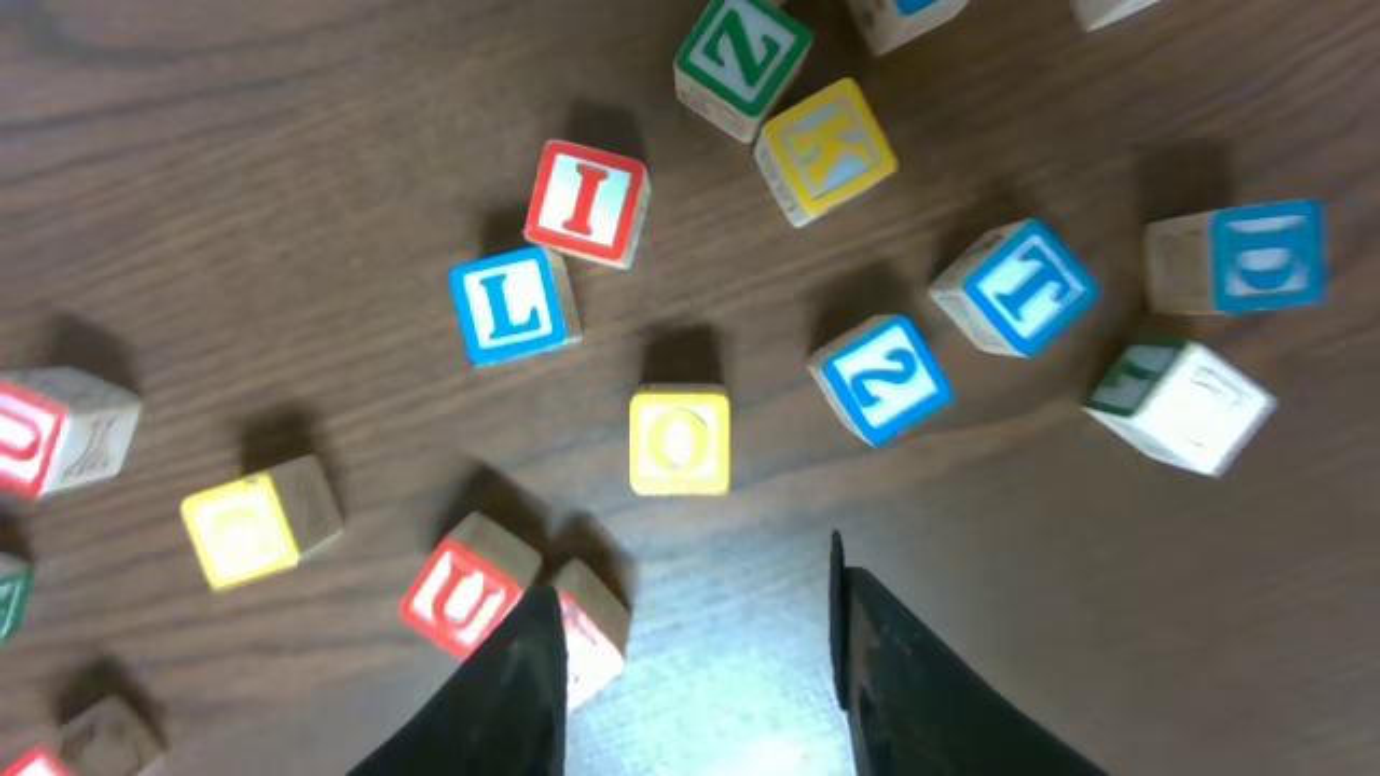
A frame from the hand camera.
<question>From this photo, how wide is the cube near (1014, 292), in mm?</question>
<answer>38 millimetres</answer>
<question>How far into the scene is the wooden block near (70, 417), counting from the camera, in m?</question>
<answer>0.213 metres</answer>
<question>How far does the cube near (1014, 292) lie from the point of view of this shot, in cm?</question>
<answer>20.2 centimetres</answer>
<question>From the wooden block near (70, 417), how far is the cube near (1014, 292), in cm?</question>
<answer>28.8 centimetres</answer>
